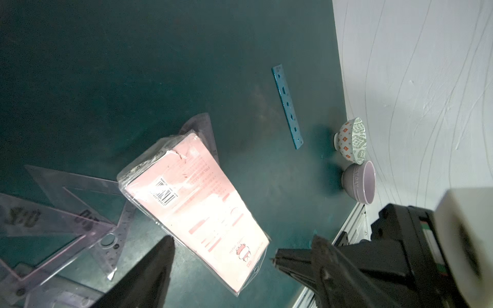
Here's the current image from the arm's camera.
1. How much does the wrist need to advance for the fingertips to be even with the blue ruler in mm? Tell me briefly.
Around 278 millimetres forward.
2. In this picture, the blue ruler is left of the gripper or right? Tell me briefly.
Pretty sure it's right.
